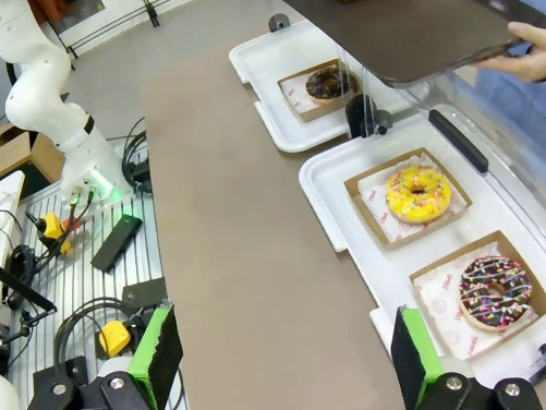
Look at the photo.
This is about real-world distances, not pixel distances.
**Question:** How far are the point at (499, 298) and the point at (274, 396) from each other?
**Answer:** About 29.2 cm apart.

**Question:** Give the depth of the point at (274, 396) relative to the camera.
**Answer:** Close to 44.4 cm.

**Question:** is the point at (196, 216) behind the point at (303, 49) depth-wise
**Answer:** Nope.

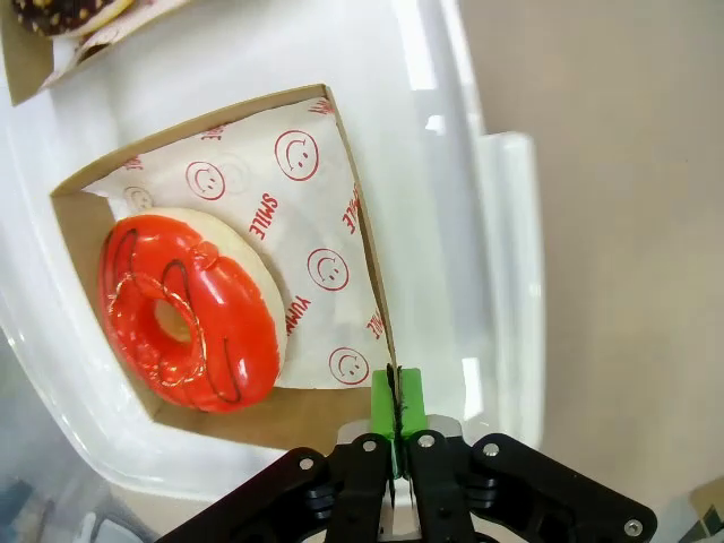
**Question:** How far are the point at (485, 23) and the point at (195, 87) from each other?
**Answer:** About 11.9 cm apart.

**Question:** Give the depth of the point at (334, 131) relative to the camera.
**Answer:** Close to 14.5 cm.

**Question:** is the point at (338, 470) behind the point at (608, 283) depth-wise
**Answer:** Nope.

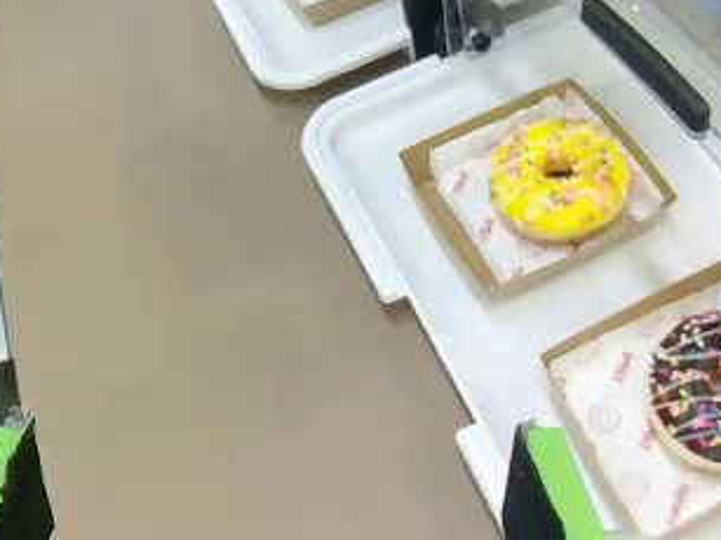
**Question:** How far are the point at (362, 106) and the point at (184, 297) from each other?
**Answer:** About 19.2 cm apart.

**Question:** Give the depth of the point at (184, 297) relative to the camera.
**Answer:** Close to 58.8 cm.

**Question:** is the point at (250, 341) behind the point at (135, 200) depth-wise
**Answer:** Nope.

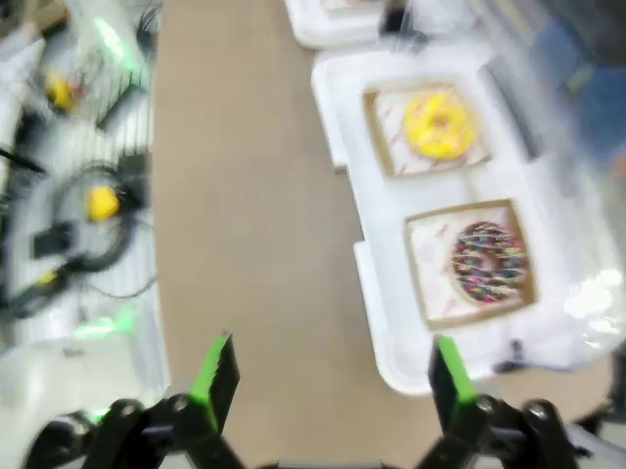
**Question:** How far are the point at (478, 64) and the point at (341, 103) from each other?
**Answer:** About 22.6 cm apart.

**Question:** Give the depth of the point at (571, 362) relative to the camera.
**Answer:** Close to 35.8 cm.

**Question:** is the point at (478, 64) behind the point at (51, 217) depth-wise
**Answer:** Nope.

